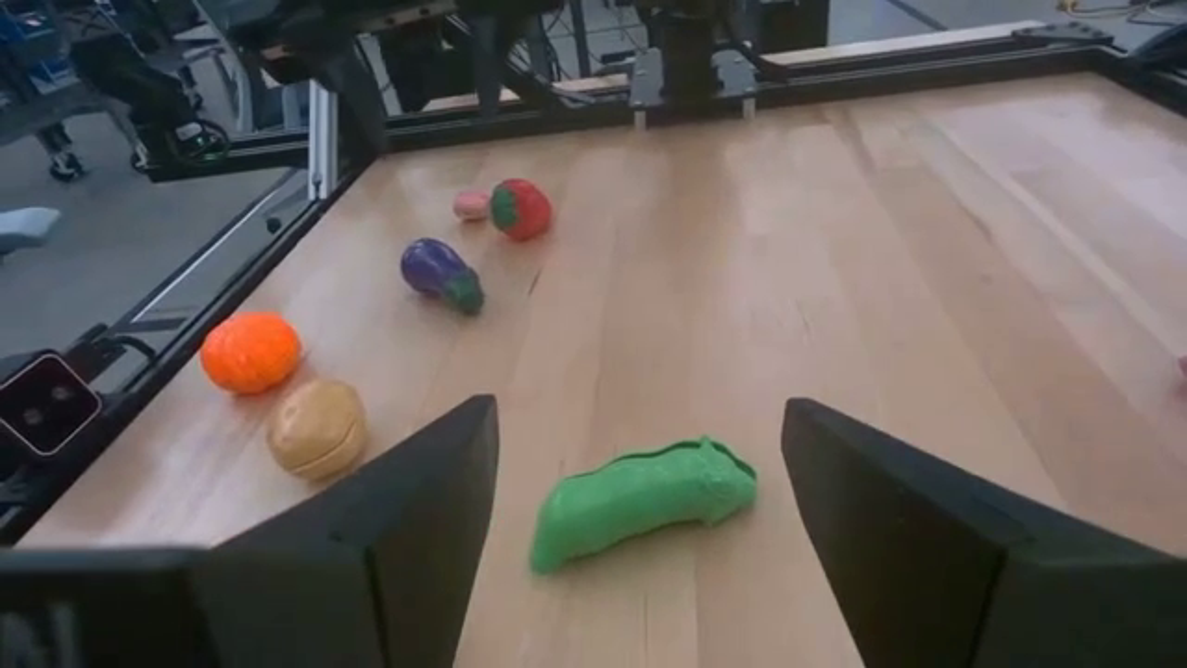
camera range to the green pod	233 millimeters.
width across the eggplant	32 millimeters.
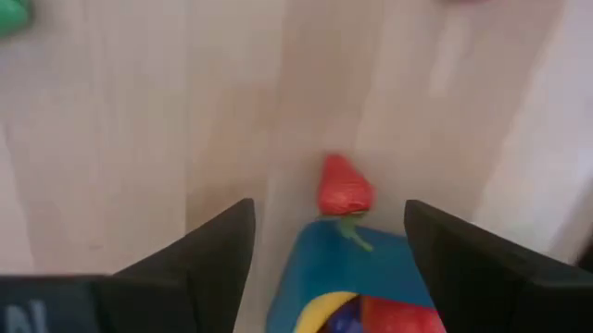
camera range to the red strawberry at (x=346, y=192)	162 millimeters.
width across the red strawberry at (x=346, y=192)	28 millimeters.
